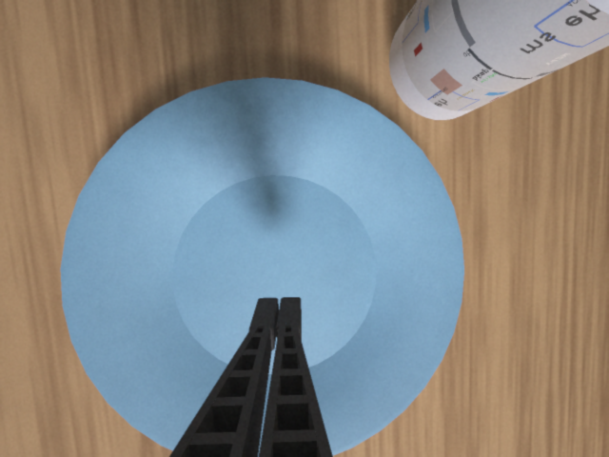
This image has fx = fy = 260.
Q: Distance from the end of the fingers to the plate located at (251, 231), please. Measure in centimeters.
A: Around 4.8 cm, I'd say.
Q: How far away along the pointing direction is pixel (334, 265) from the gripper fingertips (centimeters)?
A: Roughly 4.1 cm.
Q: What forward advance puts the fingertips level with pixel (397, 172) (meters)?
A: Looks like 0.041 m.
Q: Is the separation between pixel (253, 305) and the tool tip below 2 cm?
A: no
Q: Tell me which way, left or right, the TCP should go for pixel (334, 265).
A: That's right.
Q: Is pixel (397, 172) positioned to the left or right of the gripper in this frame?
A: Right, no doubt.
